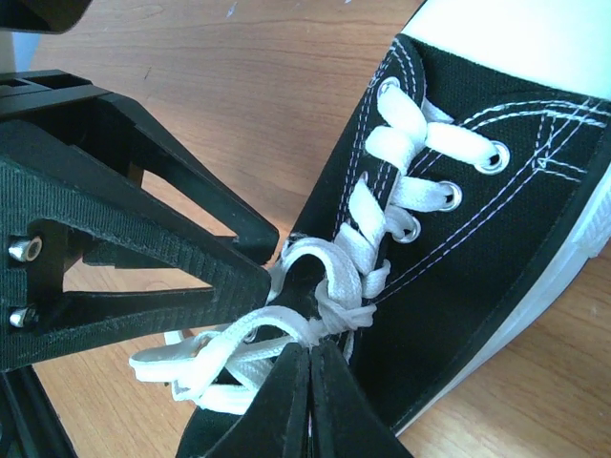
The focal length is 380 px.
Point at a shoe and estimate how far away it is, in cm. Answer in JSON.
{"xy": [456, 209], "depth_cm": 11.4}
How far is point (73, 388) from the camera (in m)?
0.271
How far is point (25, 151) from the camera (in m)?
0.082
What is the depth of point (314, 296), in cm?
10.9
